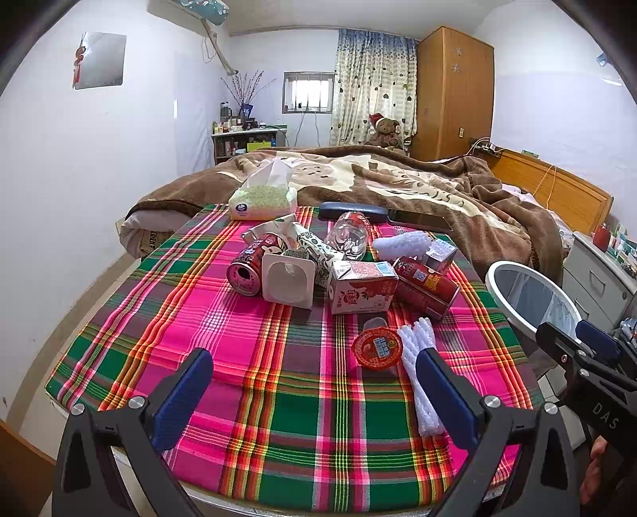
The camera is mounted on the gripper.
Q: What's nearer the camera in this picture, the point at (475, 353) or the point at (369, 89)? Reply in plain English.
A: Comparing the point at (475, 353) and the point at (369, 89), the smaller distance from the camera belongs to the point at (475, 353).
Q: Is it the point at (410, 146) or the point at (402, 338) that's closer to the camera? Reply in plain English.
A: In the comparison between the point at (410, 146) and the point at (402, 338), the closer to the camera is the point at (402, 338).
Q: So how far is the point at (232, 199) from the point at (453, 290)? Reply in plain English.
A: The actual distance between the point at (232, 199) and the point at (453, 290) is close to 0.432 meters.
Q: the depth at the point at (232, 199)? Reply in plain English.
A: The point at (232, 199) appears at a camera distance of 0.466 meters.
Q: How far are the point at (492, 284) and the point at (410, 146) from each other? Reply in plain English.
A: Between the point at (492, 284) and the point at (410, 146), the distance is 2.604 meters.
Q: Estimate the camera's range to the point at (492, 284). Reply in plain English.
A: The point at (492, 284) appears at a camera distance of 0.321 meters.
